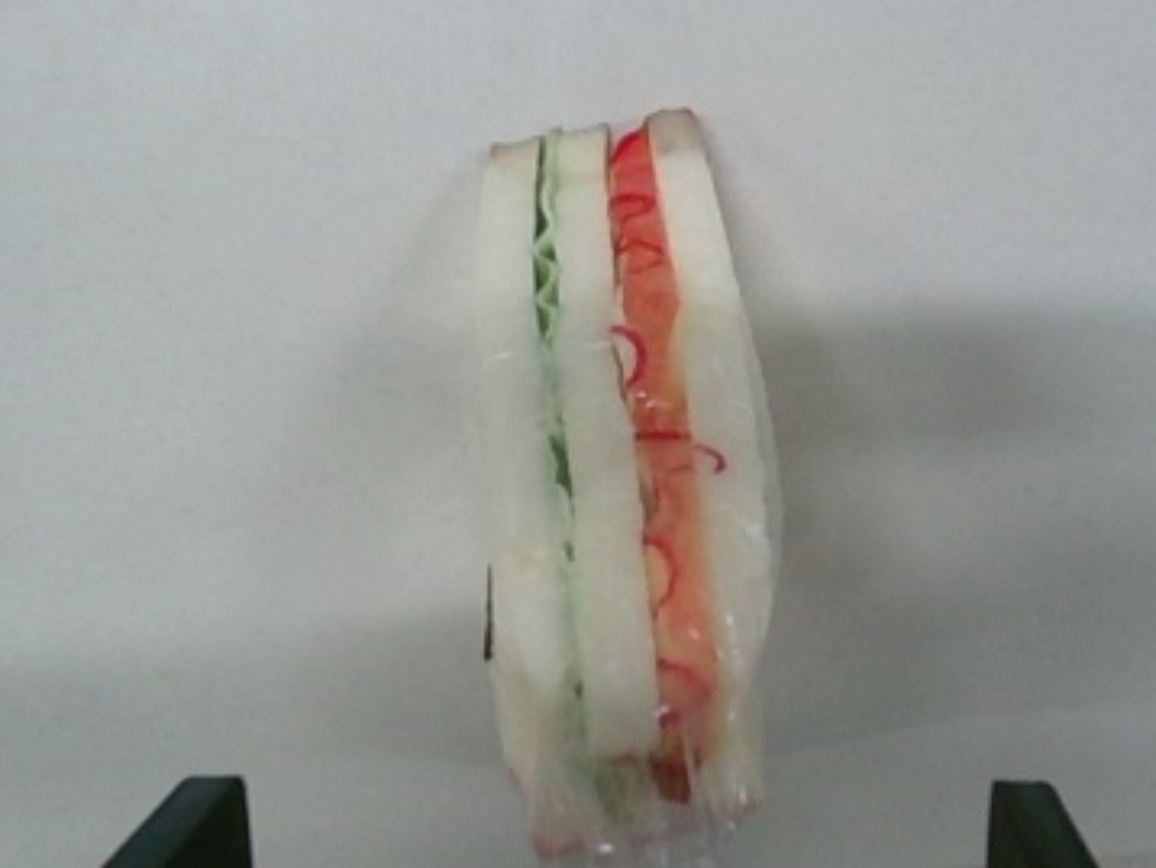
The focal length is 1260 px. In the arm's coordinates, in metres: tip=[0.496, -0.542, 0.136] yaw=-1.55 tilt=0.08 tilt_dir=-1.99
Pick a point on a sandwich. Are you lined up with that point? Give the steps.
Sandwich: at (618, 482)
Going straight down, the gripper lands at: (627, 680)
Gap right in the image ≈ 0.000 m
Gap up in the image ≈ 0.026 m
Image right, in the arm's axes = (cos(yaw), sin(yaw)) = (cos(-1.55), sin(-1.55)) = (0.021, -1.000)
Image up, in the arm's axes = (-sin(yaw), cos(yaw)) = (1.000, 0.021)
Move = gap right · image right + gap up · image up = 0.000 · (0.021, -1.000) + 0.026 · (1.000, 0.021) = (0.026, 0.001) m
New position = tip + move = (0.496, -0.542) + (0.026, 0.001) = (0.522, -0.541) m
Distance to move = √(0.026² + 0.001²) = 0.026 m
Lined up (within 0.02 m)? 0.026 ≥ 0.02, so no
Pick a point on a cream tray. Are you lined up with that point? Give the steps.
Cream tray: at (69, 253)
Going straight down, the gripper lands at: (627, 680)
Gap right in the image ≈ -0.119 m
Gap up in the image ≈ 0.063 m
Image right, in the arm's axes = (cos(yaw), sin(yaw)) = (cos(-1.55), sin(-1.55)) = (0.021, -1.000)
Image up, in the arm's axes = (-sin(yaw), cos(yaw)) = (1.000, 0.021)
Move = gap right · image right + gap up · image up = -0.119 · (0.021, -1.000) + 0.063 · (1.000, 0.021) = (0.061, 0.120) m
New position = tip + move = (0.496, -0.542) + (0.061, 0.120) = (0.557, -0.422) m
Distance to move = √(0.061² + 0.120²) = 0.135 m
Lined up (within 0.02 m)? 0.135 ≥ 0.02, so no
